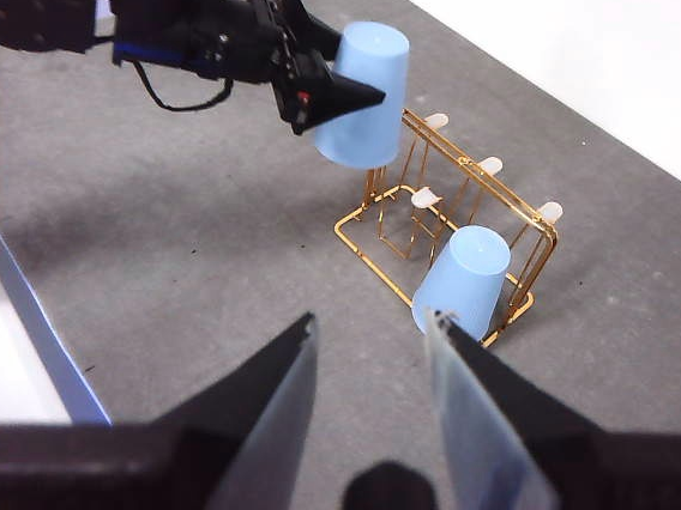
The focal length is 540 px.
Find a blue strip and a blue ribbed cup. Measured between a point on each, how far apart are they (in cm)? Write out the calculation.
Blue strip: pixel (83, 407), depth ~ 48.9 cm
Blue ribbed cup: pixel (361, 139), depth ~ 48.6 cm
Offset in the image plane ~ 34.8 cm
Depth offset = 48.9 - 48.6 = 0.3 cm
Total distance = sqrt(offset in the image plane**2 + depth offset**2) = sqrt(34.8**2 + 0.3**2) = 34.8 cm
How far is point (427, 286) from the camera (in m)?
0.525
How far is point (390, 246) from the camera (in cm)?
65.2
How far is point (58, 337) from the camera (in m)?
0.523
